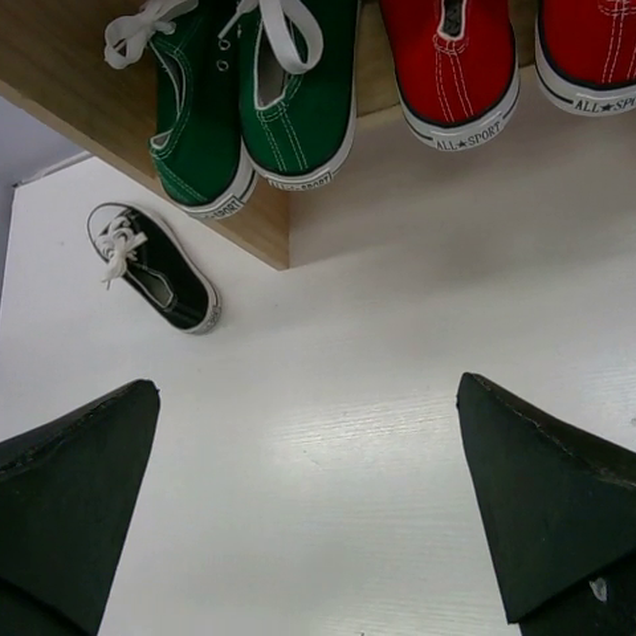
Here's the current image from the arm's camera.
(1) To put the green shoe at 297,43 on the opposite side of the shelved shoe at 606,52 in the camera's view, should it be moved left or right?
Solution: Right
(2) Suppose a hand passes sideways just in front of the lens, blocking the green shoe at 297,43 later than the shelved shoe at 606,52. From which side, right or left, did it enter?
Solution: Right
